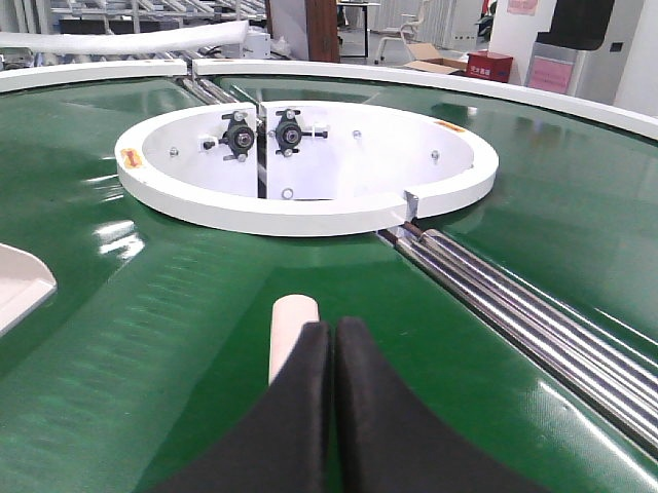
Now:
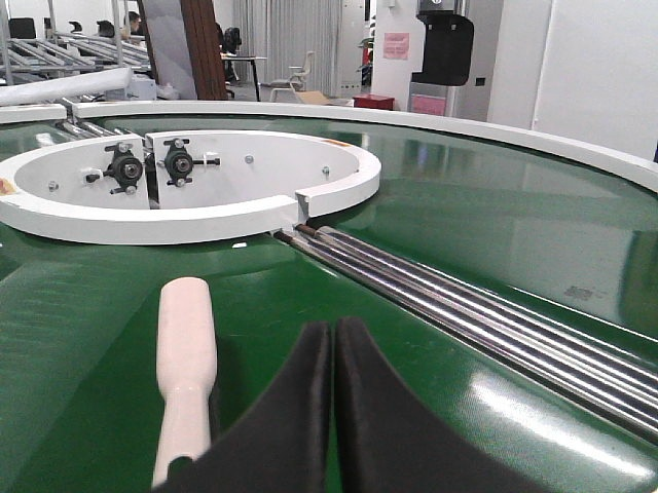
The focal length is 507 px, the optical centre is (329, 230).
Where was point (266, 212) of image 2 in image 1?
[373, 212]
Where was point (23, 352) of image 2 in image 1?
[147, 342]
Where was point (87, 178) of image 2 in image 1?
[204, 145]
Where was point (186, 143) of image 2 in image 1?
[297, 114]
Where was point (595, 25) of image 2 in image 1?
out of view
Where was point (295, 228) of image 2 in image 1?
[401, 226]
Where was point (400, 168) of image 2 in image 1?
[517, 160]
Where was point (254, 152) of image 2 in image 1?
[362, 127]
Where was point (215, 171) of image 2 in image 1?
[322, 143]
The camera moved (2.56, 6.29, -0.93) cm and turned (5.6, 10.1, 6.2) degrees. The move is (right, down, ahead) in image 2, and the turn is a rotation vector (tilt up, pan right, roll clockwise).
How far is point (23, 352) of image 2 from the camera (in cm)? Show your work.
Match in image 1: (147, 342)
Lens distortion: small
With the camera's turn undone = (147, 342) rotated by (-5.6, -10.1, -6.2) degrees = (49, 434)
Parallax in y = 434 - 352 = 82 px
Pixels from centre = 434 - 230 = 204 px
Depth = (focal length × move down - pixels from centre × move ahead) / parallax = (507 × 6.29 - 204 × (-0.93)) / 82 = (3189.03 - (-189.72)) / 82 = 3378.75 / 82 = 41.2 cm
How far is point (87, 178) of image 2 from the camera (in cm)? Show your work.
Match in image 1: (204, 145)
Lens distortion: small
With the camera's turn undone = (204, 145) rotated by (-5.6, -10.1, -6.2) degrees = (99, 211)
Parallax in y = 211 - 178 = 33 px
Pixels from centre = 211 - 230 = -19 px
Depth = (focal length × move down - pixels from centre × move ahead) / parallax = (507 × 6.29 - (-19) × (-0.93)) / 33 = (3189.03 - 17.67) / 33 = 3171.36 / 33 = 96.1 cm
